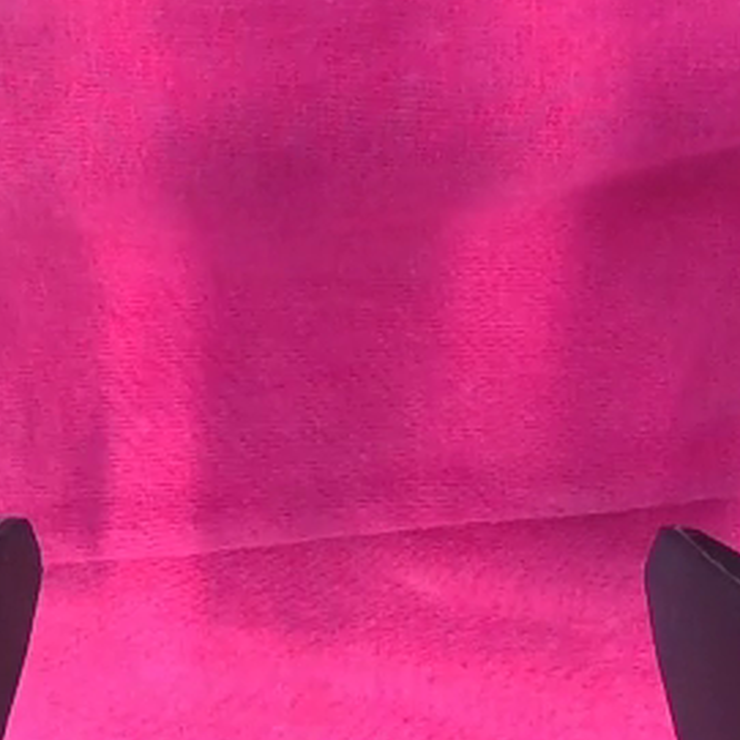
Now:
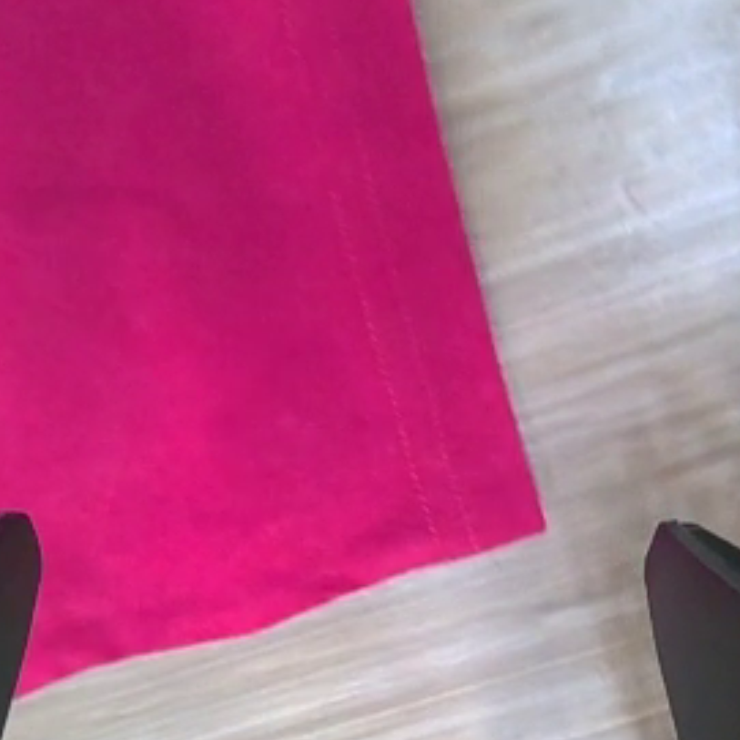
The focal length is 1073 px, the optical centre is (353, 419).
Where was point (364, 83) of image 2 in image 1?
out of view
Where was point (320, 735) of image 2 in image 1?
out of view
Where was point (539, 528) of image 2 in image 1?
out of view
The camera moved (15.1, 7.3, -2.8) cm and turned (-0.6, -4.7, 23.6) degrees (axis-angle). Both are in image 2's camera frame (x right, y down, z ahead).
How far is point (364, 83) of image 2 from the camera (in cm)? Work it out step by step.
Same point in image 1: out of view, so can't triangulate
Depth: about 18.6 cm
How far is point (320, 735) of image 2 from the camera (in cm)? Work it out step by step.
Same point in image 1: out of view, so can't triangulate
Depth: about 24.4 cm
